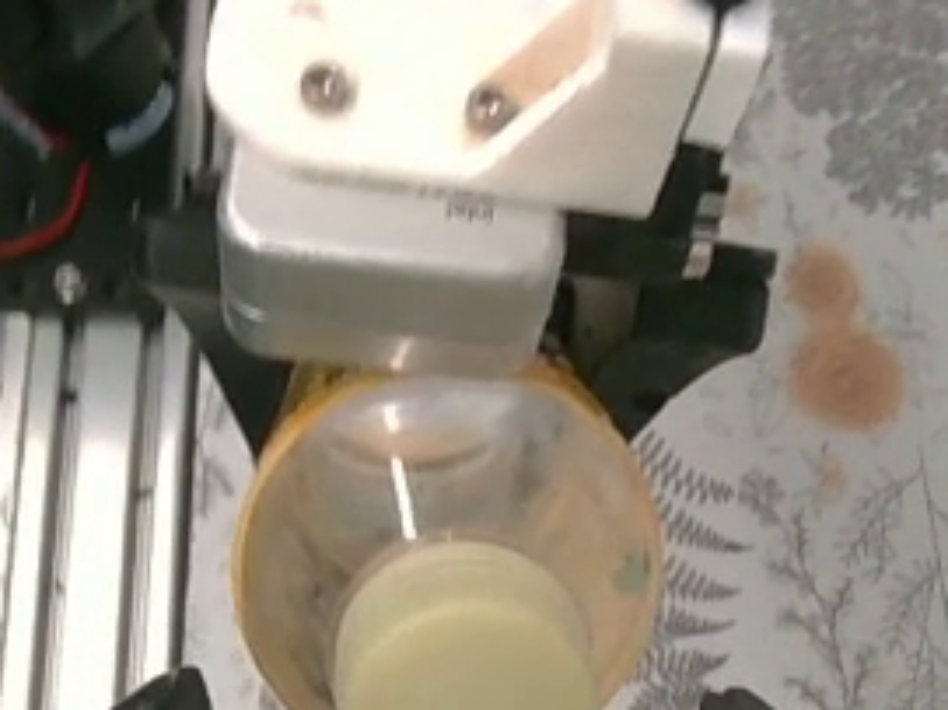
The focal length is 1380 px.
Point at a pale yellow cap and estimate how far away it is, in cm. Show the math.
Pixel: (463, 645)
Edge pixels: (334, 689), (596, 689)
Size in pixels = 596 - 334 = 262 px
Real size ~ 2.9 cm
Depth = focal length * real size / size in pixels = 1380 * 2.9 / 262 = 15.3 cm
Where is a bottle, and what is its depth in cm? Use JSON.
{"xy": [446, 550], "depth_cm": 15.8}
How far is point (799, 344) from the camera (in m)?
0.551
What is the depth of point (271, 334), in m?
0.177
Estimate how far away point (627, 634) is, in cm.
19.9
